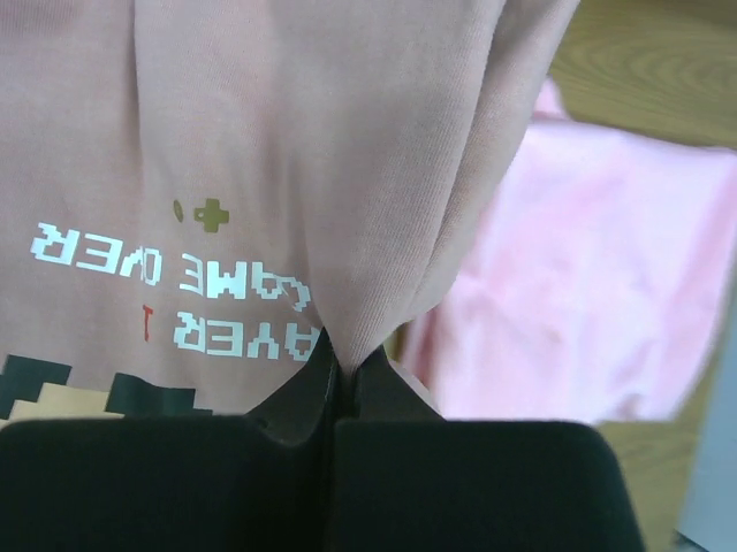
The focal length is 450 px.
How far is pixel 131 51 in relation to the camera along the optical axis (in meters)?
0.16

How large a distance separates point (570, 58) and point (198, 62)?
0.21 m

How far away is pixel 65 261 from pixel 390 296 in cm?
12.3

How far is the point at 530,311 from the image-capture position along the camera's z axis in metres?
0.27

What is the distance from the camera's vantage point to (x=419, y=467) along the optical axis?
0.03m

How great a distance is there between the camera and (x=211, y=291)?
0.17 metres

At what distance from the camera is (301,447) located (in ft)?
0.15

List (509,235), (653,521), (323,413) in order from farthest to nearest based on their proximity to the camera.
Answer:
(653,521) → (509,235) → (323,413)

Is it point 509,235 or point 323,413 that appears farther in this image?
point 509,235

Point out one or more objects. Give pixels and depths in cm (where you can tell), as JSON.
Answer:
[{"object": "light pink t-shirt", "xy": [599, 288], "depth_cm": 28.8}, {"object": "mauve t-shirt", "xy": [288, 173]}]

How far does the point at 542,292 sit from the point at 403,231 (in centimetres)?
18.2

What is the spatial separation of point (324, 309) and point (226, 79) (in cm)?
9.6

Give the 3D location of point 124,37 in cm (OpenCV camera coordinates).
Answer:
(-8.6, -8.5, 15.6)

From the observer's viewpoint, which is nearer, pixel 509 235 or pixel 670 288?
pixel 509 235

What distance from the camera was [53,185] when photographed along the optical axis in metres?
0.16

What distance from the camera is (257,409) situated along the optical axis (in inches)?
3.29

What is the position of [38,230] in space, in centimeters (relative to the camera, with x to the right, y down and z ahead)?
(-11.6, -1.7, 15.6)

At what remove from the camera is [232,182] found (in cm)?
16.4
